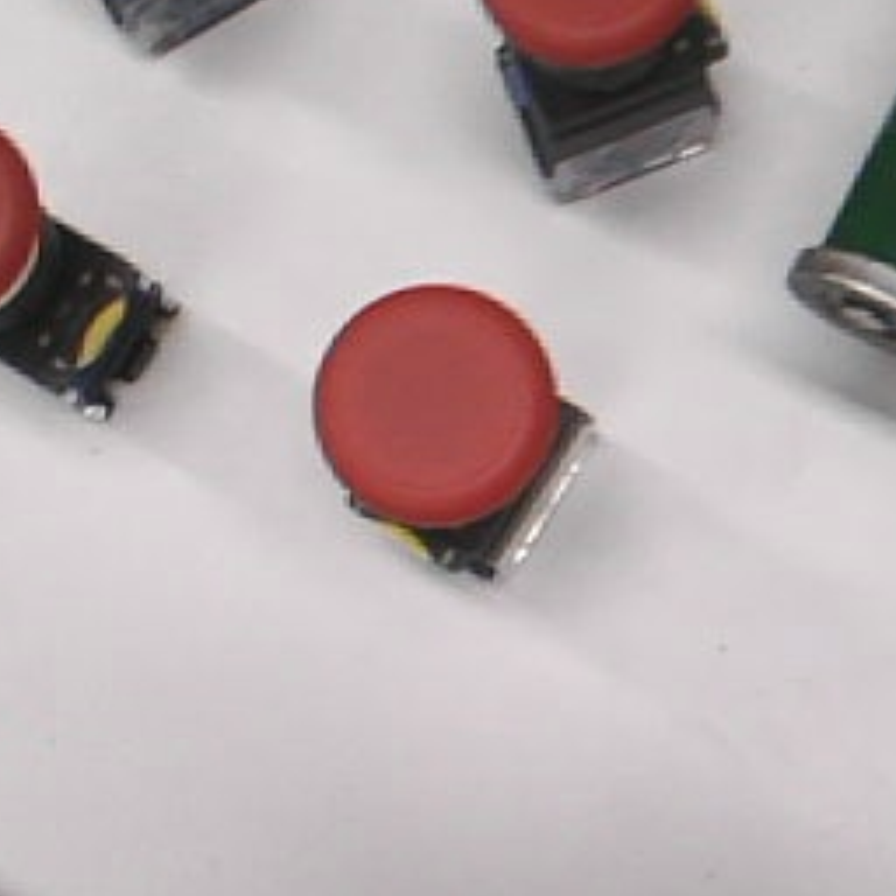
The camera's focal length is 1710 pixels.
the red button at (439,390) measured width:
1.4 inches
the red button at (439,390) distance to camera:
10.4 inches
